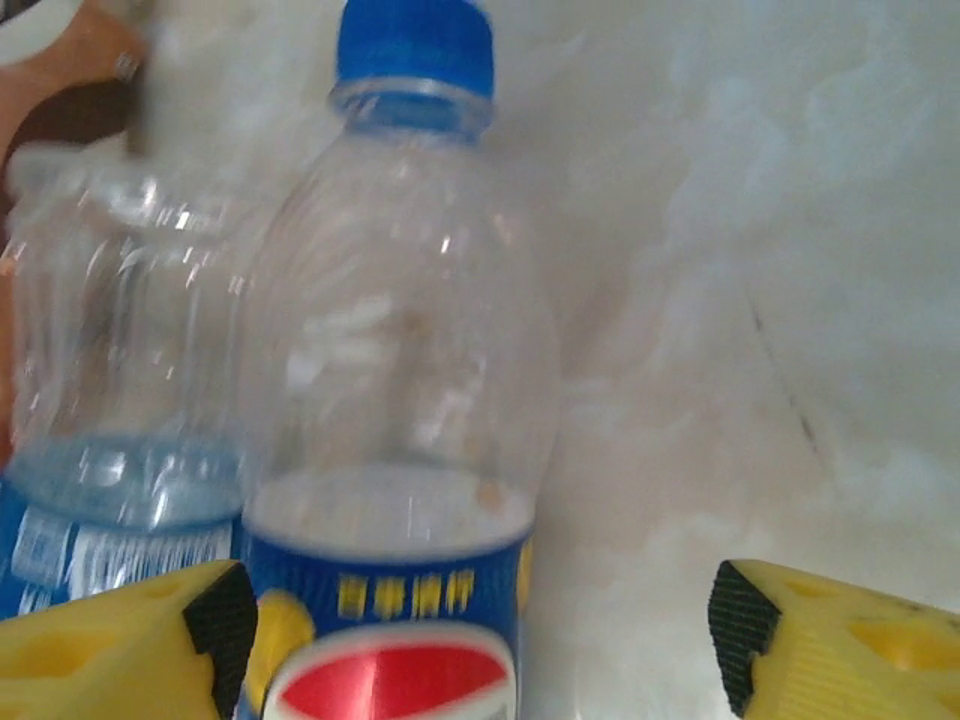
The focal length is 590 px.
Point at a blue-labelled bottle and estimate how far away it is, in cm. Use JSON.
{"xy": [122, 494], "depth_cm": 11.9}
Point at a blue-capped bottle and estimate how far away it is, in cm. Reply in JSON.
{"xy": [405, 626], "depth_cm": 9.4}
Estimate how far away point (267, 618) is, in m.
0.099
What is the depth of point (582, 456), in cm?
13.8
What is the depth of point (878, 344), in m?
0.115
